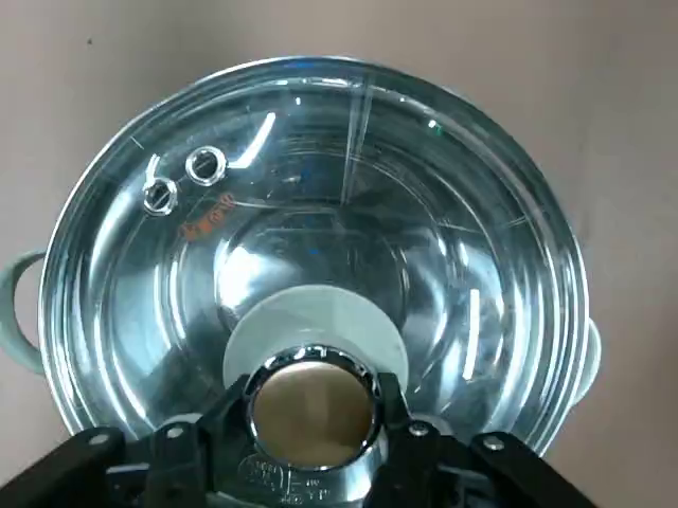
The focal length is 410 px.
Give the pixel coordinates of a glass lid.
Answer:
(318,200)

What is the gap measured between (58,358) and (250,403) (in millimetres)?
117

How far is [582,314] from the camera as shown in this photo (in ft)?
0.658

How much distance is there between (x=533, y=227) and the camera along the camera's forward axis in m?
0.203

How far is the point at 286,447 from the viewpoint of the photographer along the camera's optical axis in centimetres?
12.9

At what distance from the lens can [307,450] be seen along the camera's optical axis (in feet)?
0.424

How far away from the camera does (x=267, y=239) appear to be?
259mm

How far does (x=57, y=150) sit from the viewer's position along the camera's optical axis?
29.4cm

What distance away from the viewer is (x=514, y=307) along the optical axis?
214 mm

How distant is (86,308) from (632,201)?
0.381 metres

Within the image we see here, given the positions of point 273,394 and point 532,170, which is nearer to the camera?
point 273,394

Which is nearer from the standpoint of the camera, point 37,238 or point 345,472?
point 345,472

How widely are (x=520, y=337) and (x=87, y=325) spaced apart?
21.6 cm

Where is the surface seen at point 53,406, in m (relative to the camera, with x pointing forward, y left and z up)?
(0.332, 0.234, -0.120)

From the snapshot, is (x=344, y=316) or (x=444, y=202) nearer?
(x=344, y=316)

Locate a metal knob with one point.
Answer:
[314, 406]

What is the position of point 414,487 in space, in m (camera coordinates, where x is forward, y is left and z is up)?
(0.077, -0.014, -0.043)

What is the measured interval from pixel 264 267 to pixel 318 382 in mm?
143

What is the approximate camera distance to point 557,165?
313 mm
